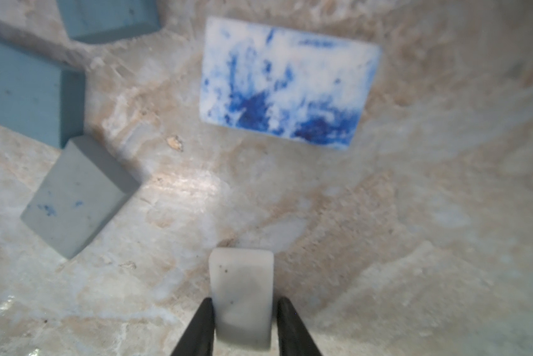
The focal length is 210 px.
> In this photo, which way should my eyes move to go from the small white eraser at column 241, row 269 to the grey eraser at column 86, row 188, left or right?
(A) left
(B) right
(A) left
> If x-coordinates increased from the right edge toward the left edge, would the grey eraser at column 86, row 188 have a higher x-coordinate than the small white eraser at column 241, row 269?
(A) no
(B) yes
(B) yes
